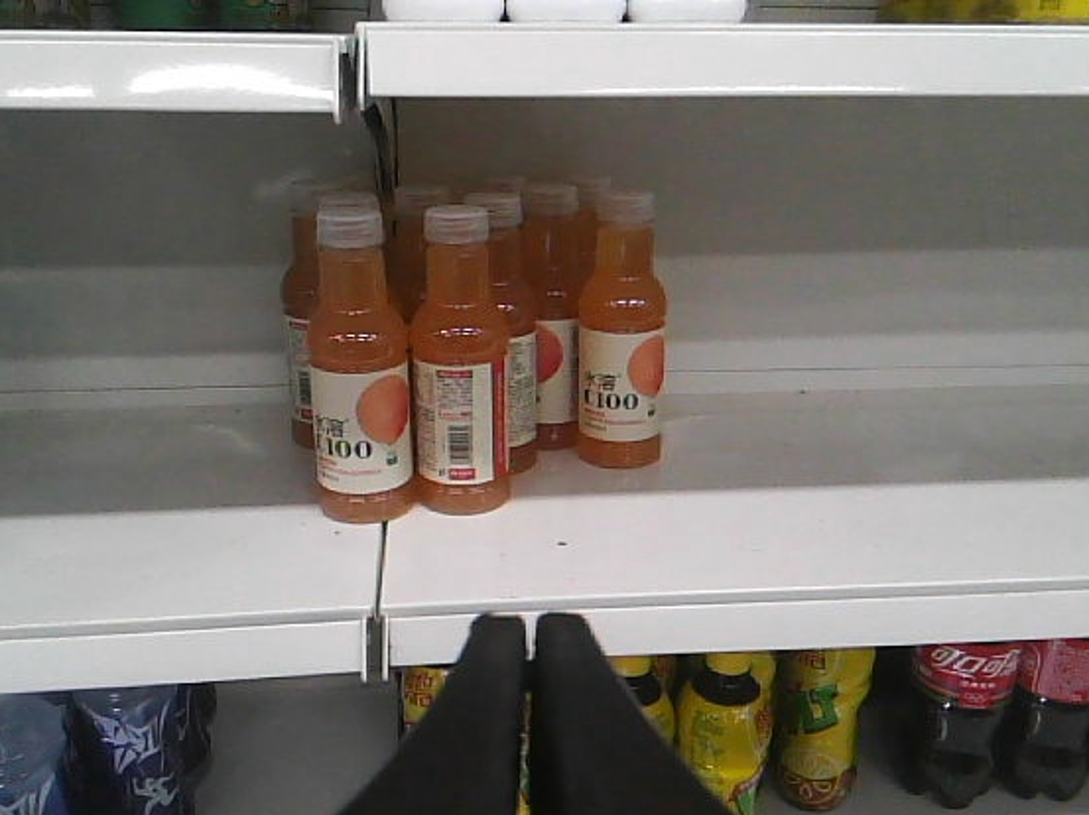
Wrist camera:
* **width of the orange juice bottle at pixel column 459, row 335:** 5.9 centimetres
